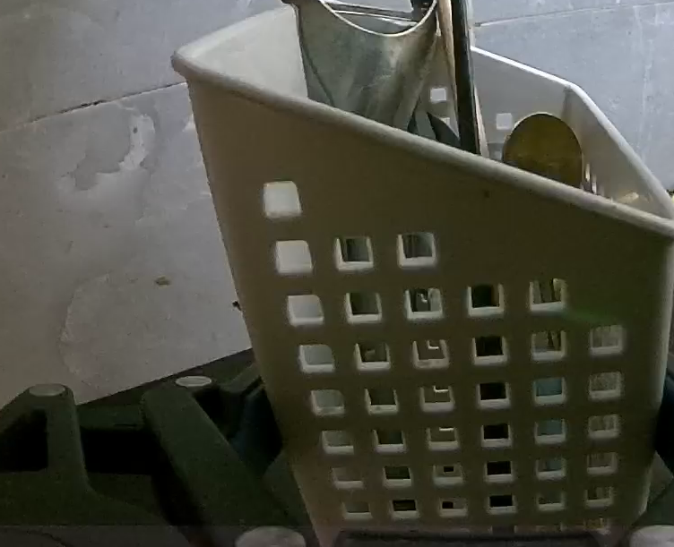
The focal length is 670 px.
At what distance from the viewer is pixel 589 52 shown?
374mm

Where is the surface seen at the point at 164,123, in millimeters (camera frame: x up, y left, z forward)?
(67, 81, 298)

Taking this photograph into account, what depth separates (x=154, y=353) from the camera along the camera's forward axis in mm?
337

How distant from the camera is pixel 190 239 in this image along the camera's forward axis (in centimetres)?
32.3

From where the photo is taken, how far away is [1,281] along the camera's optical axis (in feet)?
0.961

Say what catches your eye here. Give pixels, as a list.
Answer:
- white utensil caddy (462, 290)
- peeler (372, 48)

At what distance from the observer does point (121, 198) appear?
0.303 m

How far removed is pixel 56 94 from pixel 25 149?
2.8 cm

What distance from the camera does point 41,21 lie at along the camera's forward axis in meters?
0.260

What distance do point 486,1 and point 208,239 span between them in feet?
0.637

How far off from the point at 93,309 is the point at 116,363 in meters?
0.031

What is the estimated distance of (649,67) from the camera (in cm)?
39.6

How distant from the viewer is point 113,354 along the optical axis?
1.075 ft

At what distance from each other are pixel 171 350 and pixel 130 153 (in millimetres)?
103

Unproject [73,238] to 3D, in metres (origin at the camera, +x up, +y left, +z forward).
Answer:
(0.013, 0.126, 0.300)
